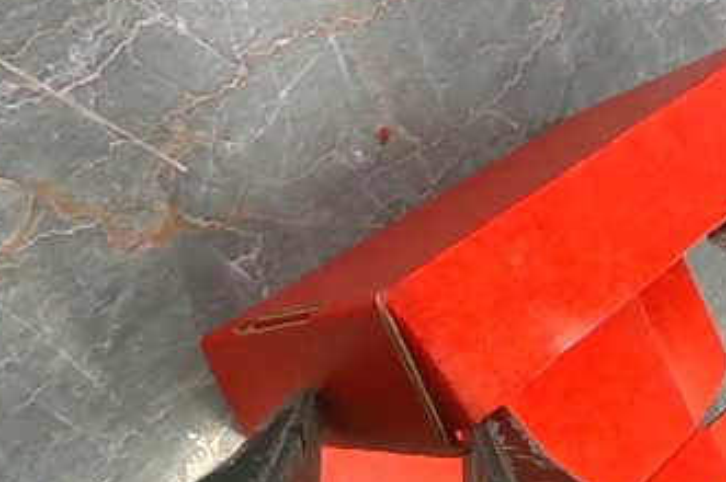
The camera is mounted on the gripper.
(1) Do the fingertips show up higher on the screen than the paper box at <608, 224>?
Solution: No.
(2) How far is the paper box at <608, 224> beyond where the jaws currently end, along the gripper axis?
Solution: 1.8cm.
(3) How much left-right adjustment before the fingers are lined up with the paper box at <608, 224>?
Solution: Right by 3.6cm.
